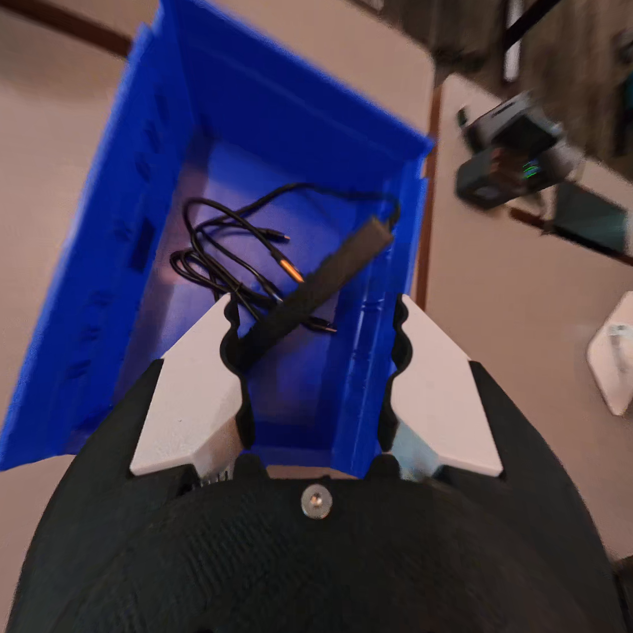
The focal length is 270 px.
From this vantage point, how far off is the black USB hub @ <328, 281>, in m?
0.160 m
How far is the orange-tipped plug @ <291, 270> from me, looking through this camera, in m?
0.216 m
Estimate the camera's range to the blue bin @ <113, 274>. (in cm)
17.8 cm
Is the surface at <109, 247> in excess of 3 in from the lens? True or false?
true
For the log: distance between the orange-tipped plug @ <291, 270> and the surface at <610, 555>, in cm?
79.0 cm
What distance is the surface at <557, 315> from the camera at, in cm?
46.1 cm
